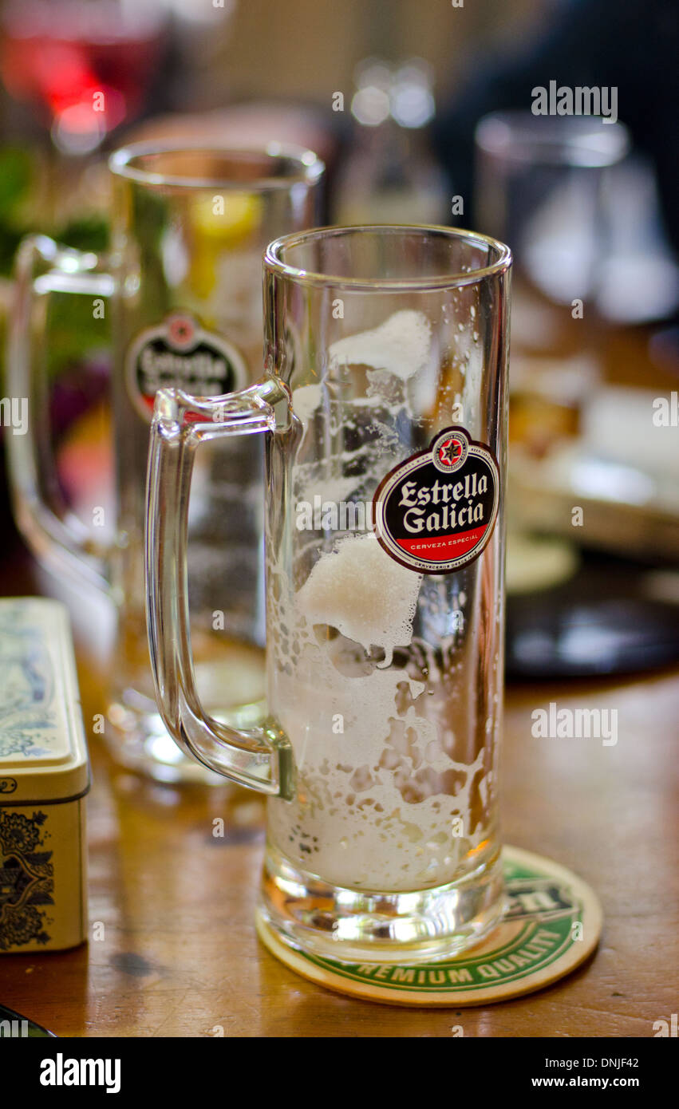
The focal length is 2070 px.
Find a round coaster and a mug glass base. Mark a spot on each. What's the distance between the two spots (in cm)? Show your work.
Round coaster: at (486, 967), depth ≈ 56.6 cm
Mug glass base: at (380, 915), depth ≈ 56.2 cm
Offset across the image ≈ 3.3 cm
Depth offset = 56.6 - 56.2 = 0.4 cm
Total distance = sqrt(offset across the image^2 + depth offset^2) = sqrt(3.3^2 + 0.4^2) = 3.3 cm
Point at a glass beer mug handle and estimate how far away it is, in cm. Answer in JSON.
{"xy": [170, 580], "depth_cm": 55.2}
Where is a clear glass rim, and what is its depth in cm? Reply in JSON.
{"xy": [388, 283], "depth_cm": 52.4}
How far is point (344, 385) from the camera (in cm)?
54.4
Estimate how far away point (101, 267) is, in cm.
67.5
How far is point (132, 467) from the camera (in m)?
0.68
